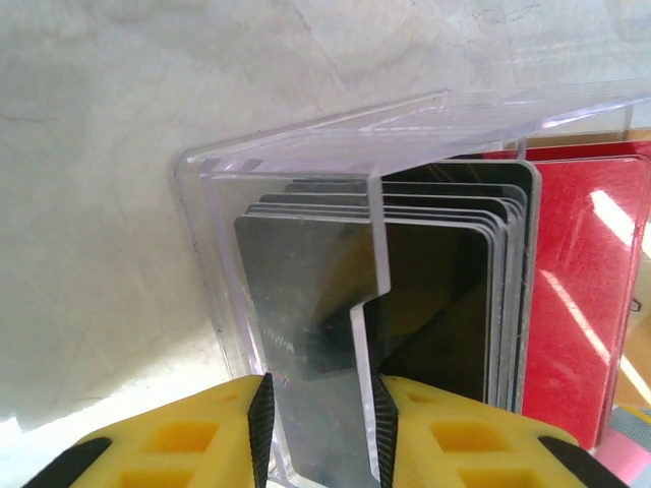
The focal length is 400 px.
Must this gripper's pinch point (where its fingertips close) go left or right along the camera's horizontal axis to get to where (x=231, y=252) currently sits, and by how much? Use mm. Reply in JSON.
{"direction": "left", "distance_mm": 23}

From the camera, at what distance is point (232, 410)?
7.1 cm

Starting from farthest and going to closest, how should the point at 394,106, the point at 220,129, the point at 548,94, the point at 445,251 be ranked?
the point at 548,94 > the point at 394,106 > the point at 220,129 > the point at 445,251

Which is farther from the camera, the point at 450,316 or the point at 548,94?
the point at 548,94

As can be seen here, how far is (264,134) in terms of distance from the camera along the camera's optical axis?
0.328 ft

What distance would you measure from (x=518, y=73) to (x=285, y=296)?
137 mm

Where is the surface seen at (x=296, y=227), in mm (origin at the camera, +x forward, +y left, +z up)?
(77, 4, 3)

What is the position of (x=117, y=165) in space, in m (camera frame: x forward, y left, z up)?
(0.082, 0.042, 0.017)

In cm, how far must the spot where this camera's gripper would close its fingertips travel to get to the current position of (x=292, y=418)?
1.6

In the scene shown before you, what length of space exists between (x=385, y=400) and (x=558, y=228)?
0.055 metres

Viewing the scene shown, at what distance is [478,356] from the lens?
75mm

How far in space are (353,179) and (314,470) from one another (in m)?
0.080

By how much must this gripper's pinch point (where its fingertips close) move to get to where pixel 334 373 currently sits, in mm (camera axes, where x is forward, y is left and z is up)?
(-6, -2, 7)

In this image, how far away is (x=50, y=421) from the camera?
0.087 m

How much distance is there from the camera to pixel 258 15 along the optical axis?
0.091 metres

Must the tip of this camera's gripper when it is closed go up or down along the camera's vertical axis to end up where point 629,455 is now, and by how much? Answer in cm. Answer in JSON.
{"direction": "down", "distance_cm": 15.0}

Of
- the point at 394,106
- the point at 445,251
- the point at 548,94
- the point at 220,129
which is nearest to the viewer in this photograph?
the point at 445,251

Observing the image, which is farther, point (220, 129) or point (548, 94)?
point (548, 94)

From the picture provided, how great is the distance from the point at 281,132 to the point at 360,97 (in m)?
0.028

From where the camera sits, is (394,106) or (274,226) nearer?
(274,226)

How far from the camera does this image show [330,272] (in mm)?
76

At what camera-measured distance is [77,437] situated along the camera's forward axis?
9.1cm

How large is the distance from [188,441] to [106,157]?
0.188ft

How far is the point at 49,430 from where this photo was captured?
0.286ft

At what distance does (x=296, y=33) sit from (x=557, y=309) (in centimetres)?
9.4

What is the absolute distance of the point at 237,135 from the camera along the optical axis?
9.6 cm

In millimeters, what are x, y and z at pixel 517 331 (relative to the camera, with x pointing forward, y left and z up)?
(84, -42, -18)
